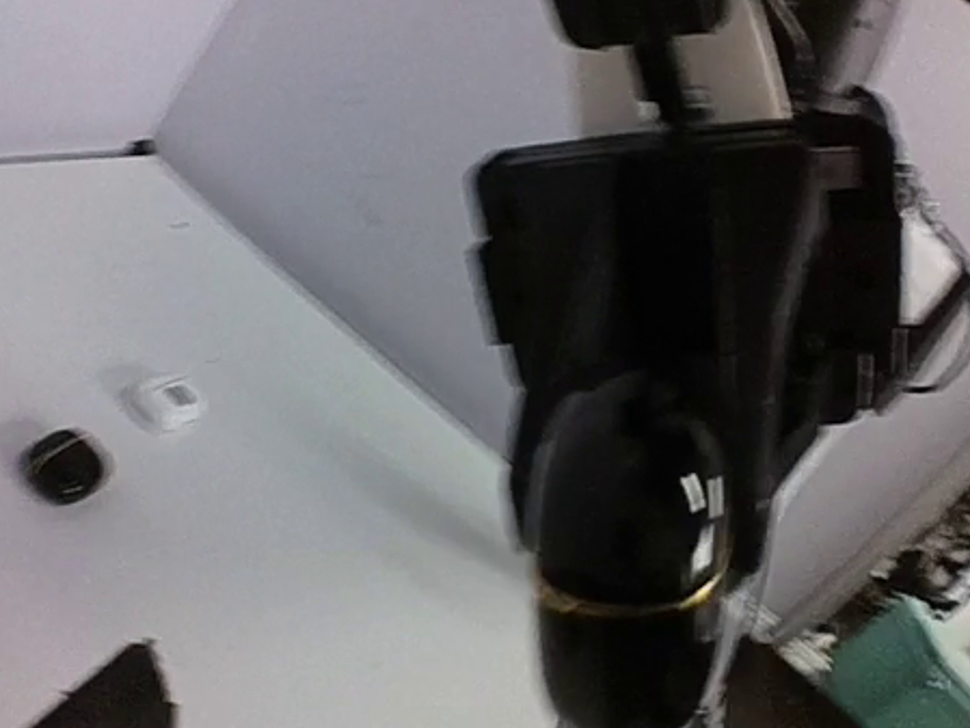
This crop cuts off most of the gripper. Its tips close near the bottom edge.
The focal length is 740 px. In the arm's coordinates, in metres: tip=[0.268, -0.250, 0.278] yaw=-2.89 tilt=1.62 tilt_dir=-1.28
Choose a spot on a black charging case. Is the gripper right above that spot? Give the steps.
Black charging case: pixel (629, 545)
Spot straight below the gripper: (450, 693)
Gap right in the image ≈ -0.002 m
Gap up in the image ≈ -0.005 m (as if seen from straight overhead; perspective puts the point's pixel above the landing spot)
Image right, in the arm's axes = (cos(yaw), sin(yaw)) = (cos(-2.89), sin(-2.89)) = (-0.969, -0.249)
Image up, in the arm's axes = (-sin(yaw), cos(yaw)) = (0.249, -0.969)
Move = gap right × image right + gap up × image up = -0.002 × (-0.969, -0.249) + (-0.005) × (0.249, -0.969) = (0.001, 0.005) m
Goal = tip + move = (0.268, -0.250) + (0.001, 0.005) = (0.269, -0.245) m
Length of the move = √(0.001² + 0.005²) = 0.005 m
Lined up (within 0.02 m)? 0.005 < 0.02, so yes
